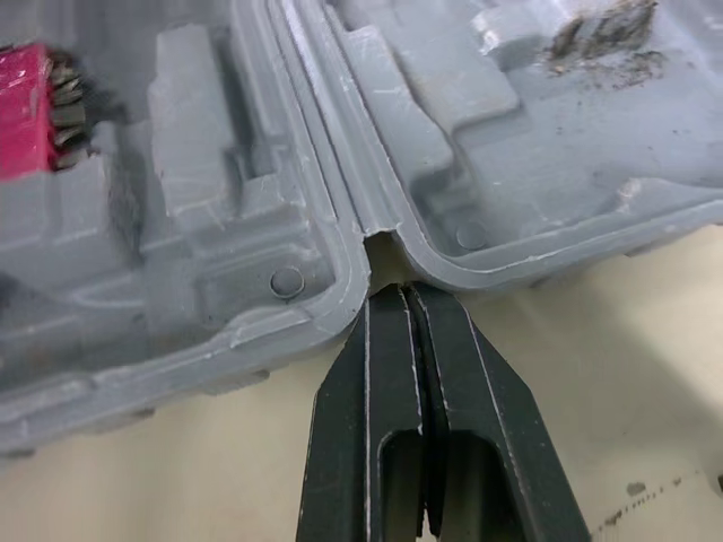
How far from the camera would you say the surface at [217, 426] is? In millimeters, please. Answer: 99
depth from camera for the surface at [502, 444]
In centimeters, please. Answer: 5.6
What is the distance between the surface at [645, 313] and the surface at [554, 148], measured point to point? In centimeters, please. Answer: 4.8
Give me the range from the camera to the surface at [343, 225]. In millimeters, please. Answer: 93
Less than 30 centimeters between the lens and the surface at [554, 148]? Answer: Yep.
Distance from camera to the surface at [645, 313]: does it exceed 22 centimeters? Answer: Nope.
